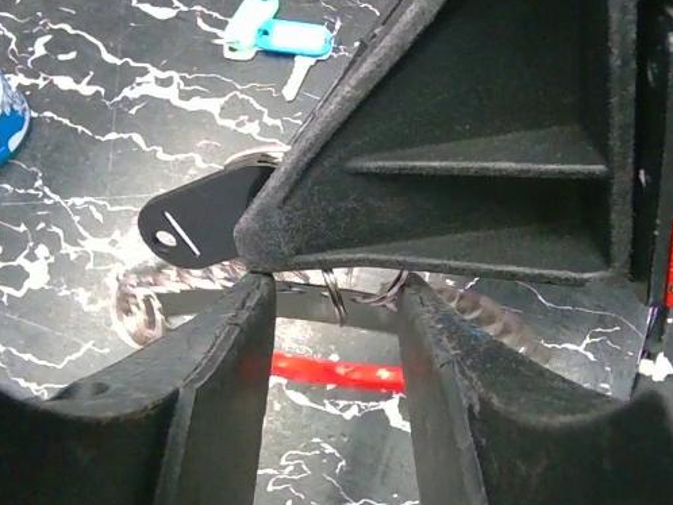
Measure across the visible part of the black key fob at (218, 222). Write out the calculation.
Physical size ~ 2.0 cm
Edges: (199, 180), (235, 257)
Size in the image = sqrt((235 - 199)**2 + (257 - 180)**2) = 85 px
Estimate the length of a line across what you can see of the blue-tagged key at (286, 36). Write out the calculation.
Physical size ~ 4.8 cm
Edges: (257, 33), (332, 43)
Size in the image = sqrt((332 - 257)**2 + (43 - 33)**2) = 76 px
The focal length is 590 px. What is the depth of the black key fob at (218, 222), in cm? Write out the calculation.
Distance = focal length * physical size / size in the image = 590 * 2.0 / 85 = 13.9 cm
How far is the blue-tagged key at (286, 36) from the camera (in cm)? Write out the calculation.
Distance = focal length * physical size / size in the image = 590 * 4.8 / 76 = 37.3 cm
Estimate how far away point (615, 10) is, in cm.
8.0
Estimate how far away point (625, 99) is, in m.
0.09
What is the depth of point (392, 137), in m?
0.11
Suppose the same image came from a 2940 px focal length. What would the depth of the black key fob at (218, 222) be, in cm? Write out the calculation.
Distance = focal length * physical size / size in the image = 2940 * 2.0 / 85 = 69.2 cm
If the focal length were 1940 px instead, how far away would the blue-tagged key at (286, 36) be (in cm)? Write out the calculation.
Distance = focal length * physical size / size in the image = 1940 * 4.8 / 76 = 122.5 cm
